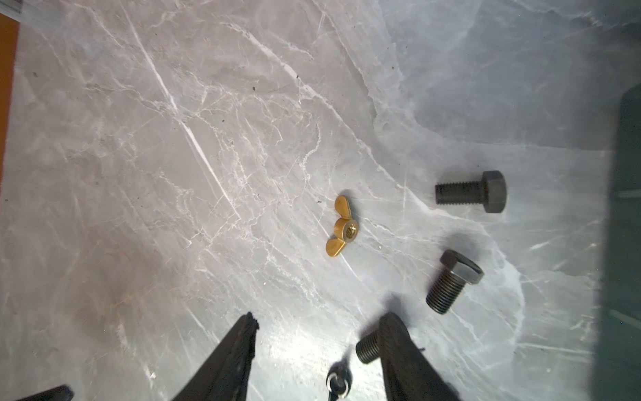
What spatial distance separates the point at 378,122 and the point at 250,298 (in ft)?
0.643

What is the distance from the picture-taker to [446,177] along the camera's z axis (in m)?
0.180

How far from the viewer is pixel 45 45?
35.9 centimetres

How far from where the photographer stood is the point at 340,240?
0.637ft

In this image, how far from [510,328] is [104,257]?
436 millimetres

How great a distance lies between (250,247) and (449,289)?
17.4cm

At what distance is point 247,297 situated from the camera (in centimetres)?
23.1

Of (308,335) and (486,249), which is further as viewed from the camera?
(308,335)

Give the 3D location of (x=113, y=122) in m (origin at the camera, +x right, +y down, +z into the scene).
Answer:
(-0.278, -0.098, 0.302)

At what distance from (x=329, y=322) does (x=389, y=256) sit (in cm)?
7.6

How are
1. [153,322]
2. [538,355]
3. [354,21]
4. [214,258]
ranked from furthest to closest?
[153,322]
[214,258]
[354,21]
[538,355]

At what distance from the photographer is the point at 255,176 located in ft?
0.763

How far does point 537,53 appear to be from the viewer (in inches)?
6.47

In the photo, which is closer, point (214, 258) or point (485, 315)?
point (485, 315)

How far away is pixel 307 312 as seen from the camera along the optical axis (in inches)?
8.32

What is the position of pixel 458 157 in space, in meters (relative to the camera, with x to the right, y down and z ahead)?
(0.105, -0.031, 0.178)

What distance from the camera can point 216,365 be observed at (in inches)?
2.70

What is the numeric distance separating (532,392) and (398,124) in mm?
199

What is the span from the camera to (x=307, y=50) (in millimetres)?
219

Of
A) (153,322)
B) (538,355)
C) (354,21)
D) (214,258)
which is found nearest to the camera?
(538,355)

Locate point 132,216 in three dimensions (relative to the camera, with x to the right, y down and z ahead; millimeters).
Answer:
(-236, 19, 285)

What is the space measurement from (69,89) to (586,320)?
24.43 inches

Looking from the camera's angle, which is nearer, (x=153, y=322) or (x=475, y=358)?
(x=475, y=358)
